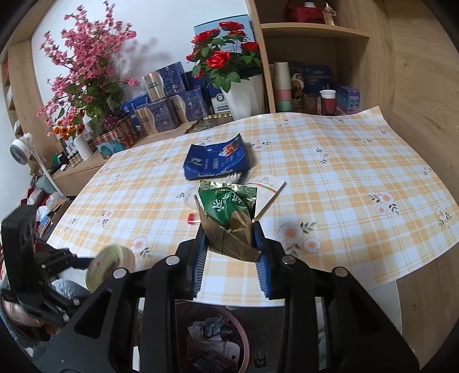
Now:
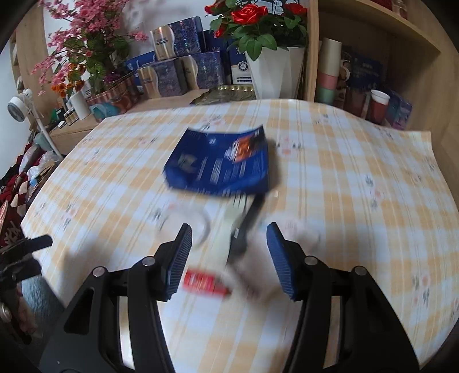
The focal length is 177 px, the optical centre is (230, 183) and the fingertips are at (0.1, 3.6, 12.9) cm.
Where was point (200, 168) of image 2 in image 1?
[205, 164]
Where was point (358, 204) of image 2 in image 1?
[311, 163]
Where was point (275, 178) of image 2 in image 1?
[252, 161]
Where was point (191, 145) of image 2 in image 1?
[196, 153]
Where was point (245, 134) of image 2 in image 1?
[230, 142]
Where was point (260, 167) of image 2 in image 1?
[241, 153]
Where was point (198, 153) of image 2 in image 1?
[202, 157]
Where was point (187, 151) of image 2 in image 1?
[194, 156]
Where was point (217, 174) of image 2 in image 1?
[216, 164]
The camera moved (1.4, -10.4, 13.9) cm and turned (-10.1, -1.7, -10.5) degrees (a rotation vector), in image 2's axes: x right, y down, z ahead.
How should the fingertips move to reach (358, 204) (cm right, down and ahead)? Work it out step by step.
Same point in image 1: (311, 163)
Lens distortion: too large to triangulate
Depth ≈ 20.9 cm
Right of the camera ≈ 18.9 cm
Down from the camera ≈ 3.1 cm
From the fingertips = (right, down, depth) - fingertips = (18.9, 3.1, 20.9) - (0.1, 3.6, 12.9) = (18.8, -0.5, 8.0) cm
Between the fingers? no
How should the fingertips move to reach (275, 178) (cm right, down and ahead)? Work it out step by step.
Same point in image 1: (252, 161)
Lens distortion: small
Without the rotation = (252, 161) rotated by (10.1, 1.7, 10.5) degrees = (265, 133)
Disparity in y = 133 - 178 = -45 px
Pixels from centre = 133 - 183 = -50 px
Depth = (focal length · move down - pixels from centre · move ahead) / disparity = (177 · (-10.4) - (-50) · 13.9) / (-45) = (-1840.8 - (-695)) / (-45) = -1145.8 / (-45) = 25.5 cm
Right of the camera ≈ 6.7 cm
Down from the camera ≈ -0.8 cm
From the fingertips = (right, down, depth) - fingertips = (6.7, -0.8, 25.5) - (0.1, 3.6, 12.9) = (6.6, -4.4, 12.6) cm
Between the fingers? no
